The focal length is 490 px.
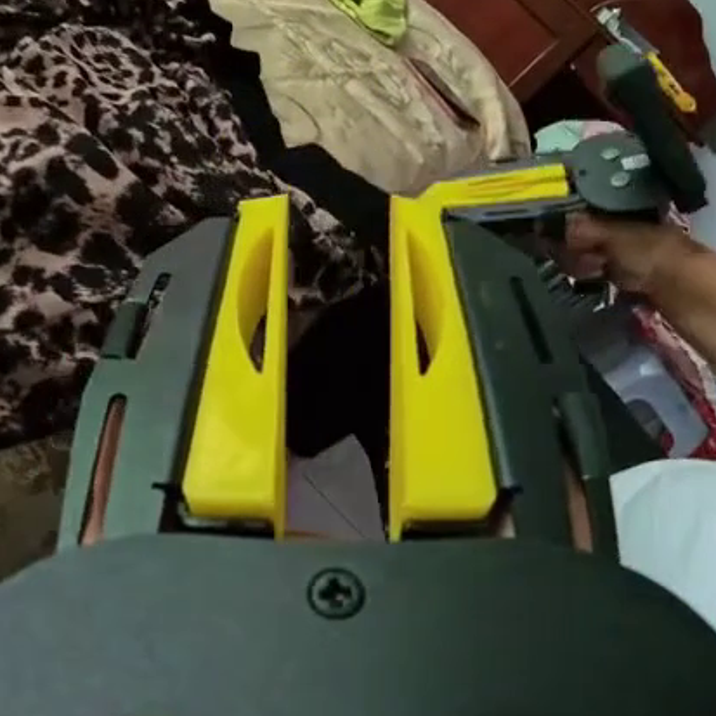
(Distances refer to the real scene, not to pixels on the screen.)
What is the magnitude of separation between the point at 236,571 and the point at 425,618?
0.023 meters

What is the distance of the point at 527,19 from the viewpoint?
104.6 cm

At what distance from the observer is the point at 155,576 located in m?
0.056

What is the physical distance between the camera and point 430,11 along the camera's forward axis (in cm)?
104.5

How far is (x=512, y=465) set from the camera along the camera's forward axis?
7.4cm

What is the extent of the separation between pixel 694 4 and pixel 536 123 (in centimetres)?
70.3

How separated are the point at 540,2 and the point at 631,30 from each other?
0.982 feet

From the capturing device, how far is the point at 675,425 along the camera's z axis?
1334 millimetres

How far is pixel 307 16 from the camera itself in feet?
2.484

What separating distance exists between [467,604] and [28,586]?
0.053 metres

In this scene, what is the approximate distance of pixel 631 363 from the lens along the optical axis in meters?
1.330

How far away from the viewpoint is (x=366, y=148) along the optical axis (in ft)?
1.905

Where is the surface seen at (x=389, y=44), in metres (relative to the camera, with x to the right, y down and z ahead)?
(0.077, -0.685, 0.925)

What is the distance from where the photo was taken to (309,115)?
54.2cm

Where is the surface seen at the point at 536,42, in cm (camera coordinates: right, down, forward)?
(50.0, -80.9, 106.4)

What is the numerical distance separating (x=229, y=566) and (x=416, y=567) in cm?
2.2

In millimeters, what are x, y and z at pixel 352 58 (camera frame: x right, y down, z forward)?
(-6, -537, 768)
